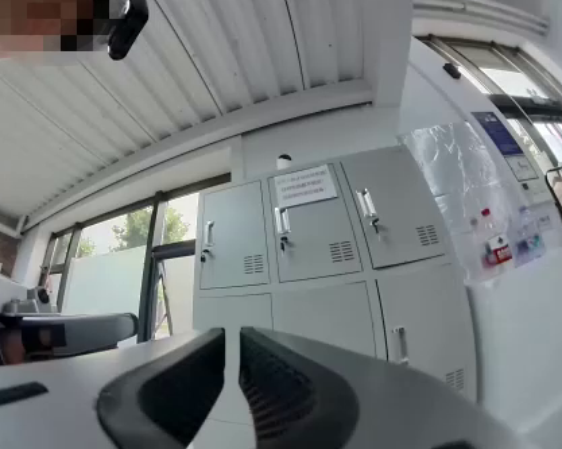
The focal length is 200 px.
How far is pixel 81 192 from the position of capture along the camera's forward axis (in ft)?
5.75

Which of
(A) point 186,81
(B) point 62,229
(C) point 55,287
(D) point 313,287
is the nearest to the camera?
(D) point 313,287

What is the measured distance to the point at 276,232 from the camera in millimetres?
692

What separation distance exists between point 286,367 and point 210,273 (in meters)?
0.66

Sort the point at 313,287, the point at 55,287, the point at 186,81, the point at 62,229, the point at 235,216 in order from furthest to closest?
the point at 62,229
the point at 55,287
the point at 186,81
the point at 235,216
the point at 313,287

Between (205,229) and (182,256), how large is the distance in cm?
111.7

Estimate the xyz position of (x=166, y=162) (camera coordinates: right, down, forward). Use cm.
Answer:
(-105.1, -60.4, 167.1)

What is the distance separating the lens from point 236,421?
463 millimetres

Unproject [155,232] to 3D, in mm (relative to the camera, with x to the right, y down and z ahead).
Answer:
(-1179, 71, 1686)

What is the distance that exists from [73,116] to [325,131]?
2.18 metres

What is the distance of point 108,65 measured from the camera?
0.93 metres

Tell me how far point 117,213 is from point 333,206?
8.443ft

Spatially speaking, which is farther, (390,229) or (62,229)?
(62,229)

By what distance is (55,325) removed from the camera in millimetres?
81

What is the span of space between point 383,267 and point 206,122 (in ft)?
5.57

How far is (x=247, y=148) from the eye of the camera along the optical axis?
1.52m

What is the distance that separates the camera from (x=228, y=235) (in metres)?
0.72

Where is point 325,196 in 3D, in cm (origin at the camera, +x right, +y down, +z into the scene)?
(15.3, -9.6, 71.0)

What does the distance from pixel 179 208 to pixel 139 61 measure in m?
1.35

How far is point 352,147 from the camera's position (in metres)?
1.32

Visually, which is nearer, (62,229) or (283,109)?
(283,109)

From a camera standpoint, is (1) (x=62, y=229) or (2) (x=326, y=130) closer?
(2) (x=326, y=130)

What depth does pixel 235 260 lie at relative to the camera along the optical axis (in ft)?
2.23
